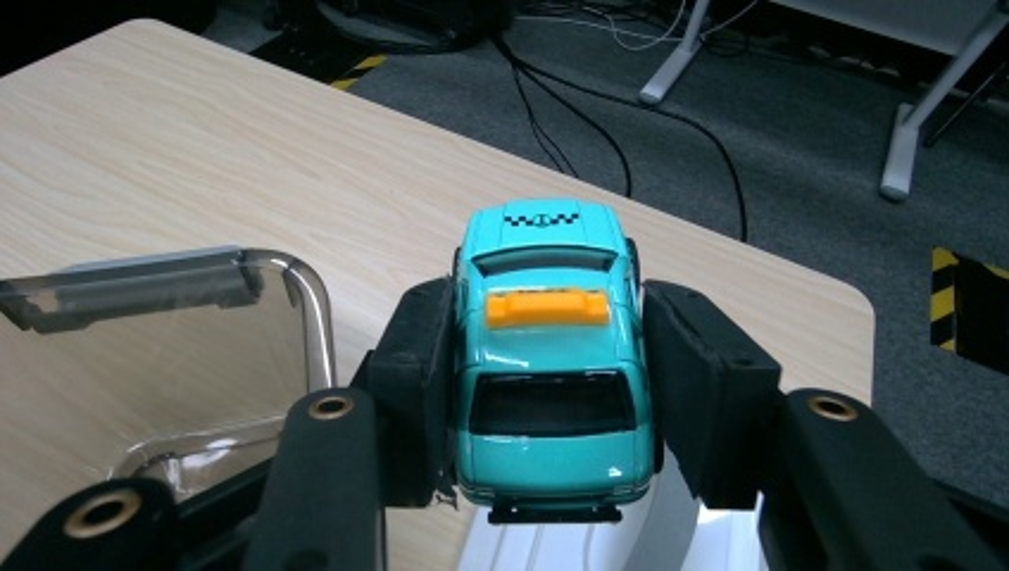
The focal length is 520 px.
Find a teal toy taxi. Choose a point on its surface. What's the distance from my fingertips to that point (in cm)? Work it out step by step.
Where the fingertips would meet: pixel (544, 315), depth: about 11.2 cm
Teal toy taxi: pixel (548, 358), depth: about 8.7 cm
Ahead = object depth - fingertip depth = 8.7 - 11.2 = -2.5 cm
Right of the fingertips: about -0.1 cm
Down from the fingertips: about 0.6 cm
Straight-line distance = sqrt(ahead^2 + right^2 + down^2) = sqrt((-2.5)^2 + (-0.1)^2 + 0.6^2) = 2.6 cm
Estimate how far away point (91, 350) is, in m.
0.242
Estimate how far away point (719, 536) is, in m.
0.285
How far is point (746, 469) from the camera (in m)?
0.073
